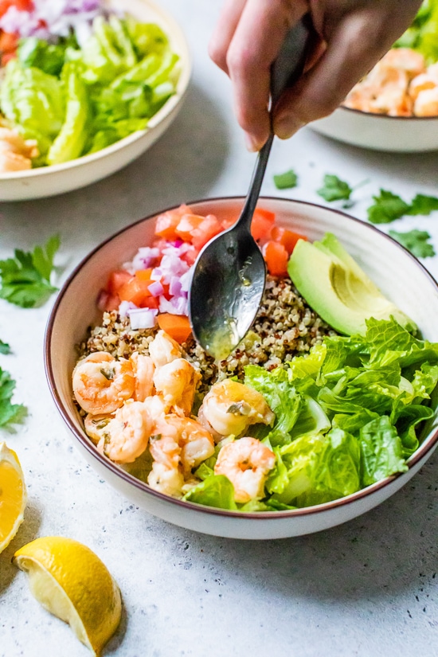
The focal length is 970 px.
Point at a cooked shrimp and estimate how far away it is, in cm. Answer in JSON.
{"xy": [177, 452], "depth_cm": 43.2}
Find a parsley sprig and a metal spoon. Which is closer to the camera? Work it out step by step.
Parsley sprig: at (337, 189), depth ≈ 61.0 cm
Metal spoon: at (236, 246), depth ≈ 49.7 cm
Depths: 49.7 < 61.0
Answer: metal spoon
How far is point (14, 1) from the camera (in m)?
0.68
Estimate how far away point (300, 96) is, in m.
0.47
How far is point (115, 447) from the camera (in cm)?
43.3
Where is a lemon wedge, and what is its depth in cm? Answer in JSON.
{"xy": [73, 587], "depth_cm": 41.6}
